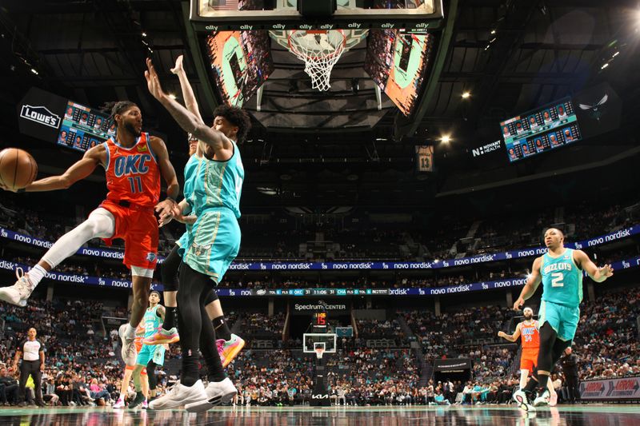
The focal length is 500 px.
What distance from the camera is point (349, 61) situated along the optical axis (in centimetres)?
2108

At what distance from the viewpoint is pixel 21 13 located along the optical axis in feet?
67.8

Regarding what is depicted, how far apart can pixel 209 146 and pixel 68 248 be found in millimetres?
1527

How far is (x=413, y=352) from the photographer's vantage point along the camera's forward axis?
33531 millimetres

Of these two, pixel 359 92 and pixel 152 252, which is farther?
pixel 359 92

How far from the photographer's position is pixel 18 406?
10.2 meters

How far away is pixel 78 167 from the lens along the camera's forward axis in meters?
4.66

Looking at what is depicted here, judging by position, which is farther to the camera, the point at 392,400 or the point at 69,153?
the point at 69,153

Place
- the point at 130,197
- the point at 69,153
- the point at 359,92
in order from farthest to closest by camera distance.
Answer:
the point at 69,153
the point at 359,92
the point at 130,197

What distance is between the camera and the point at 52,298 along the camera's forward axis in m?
33.8

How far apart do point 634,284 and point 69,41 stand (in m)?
34.6

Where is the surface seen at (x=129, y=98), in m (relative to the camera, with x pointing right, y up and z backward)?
(-10.76, 6.45, -28.28)

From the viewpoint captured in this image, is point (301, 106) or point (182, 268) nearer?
point (182, 268)

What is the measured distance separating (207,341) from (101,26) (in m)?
22.7

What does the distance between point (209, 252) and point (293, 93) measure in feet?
67.5

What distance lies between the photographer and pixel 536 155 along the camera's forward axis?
87.4 ft

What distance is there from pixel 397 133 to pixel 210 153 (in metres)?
22.4

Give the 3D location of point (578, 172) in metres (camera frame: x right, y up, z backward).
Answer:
(17.56, 2.78, -34.12)

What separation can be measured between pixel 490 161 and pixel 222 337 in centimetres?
3403

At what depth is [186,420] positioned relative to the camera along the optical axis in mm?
4520

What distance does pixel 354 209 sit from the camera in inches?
1689

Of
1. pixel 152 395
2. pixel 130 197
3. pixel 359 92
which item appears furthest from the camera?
pixel 359 92

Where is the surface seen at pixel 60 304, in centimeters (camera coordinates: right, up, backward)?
(-1704, -604, -3291)
